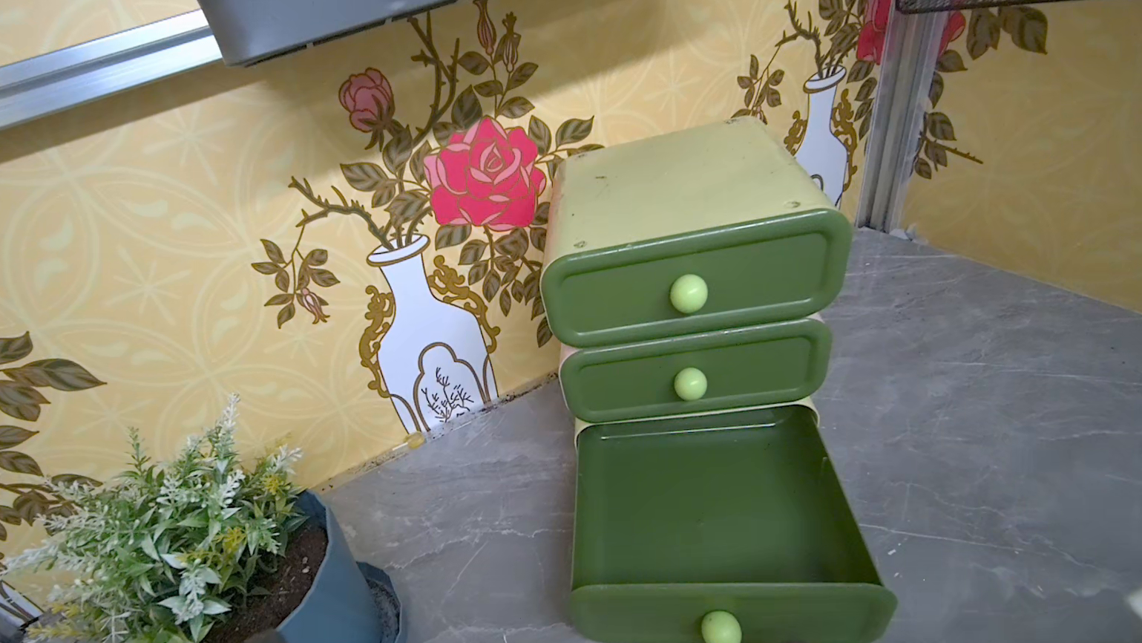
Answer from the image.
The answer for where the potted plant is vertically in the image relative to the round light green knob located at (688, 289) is down.
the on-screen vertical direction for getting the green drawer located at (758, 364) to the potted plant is down
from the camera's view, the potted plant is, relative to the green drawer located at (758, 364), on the left.
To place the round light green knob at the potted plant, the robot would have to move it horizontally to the left in the image.
